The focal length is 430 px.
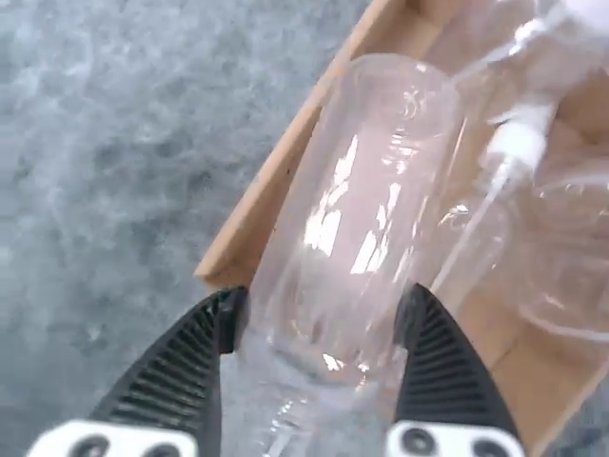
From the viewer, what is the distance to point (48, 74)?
8.19 inches

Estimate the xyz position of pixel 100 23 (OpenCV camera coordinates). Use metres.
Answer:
(-0.102, -0.099, 0.207)

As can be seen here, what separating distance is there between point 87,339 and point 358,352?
6.10 inches

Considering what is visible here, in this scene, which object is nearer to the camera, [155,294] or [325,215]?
[325,215]

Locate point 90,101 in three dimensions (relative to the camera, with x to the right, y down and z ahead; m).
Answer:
(-0.108, -0.062, 0.209)

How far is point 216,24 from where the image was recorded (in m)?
0.208

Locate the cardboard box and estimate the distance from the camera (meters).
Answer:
(261, 195), 0.173 meters

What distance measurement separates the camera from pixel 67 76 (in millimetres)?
208

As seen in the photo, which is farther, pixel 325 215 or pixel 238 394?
pixel 238 394

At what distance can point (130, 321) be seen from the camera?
0.217m

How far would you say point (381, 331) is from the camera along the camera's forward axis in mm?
131

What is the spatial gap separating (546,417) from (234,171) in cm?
17.8

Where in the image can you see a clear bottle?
(371,190)

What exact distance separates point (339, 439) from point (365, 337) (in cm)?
11.9

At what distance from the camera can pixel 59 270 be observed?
21.5cm

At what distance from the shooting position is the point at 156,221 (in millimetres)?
213

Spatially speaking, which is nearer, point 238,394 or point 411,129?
point 411,129

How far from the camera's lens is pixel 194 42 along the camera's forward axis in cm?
20.8

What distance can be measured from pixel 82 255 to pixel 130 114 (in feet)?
0.242
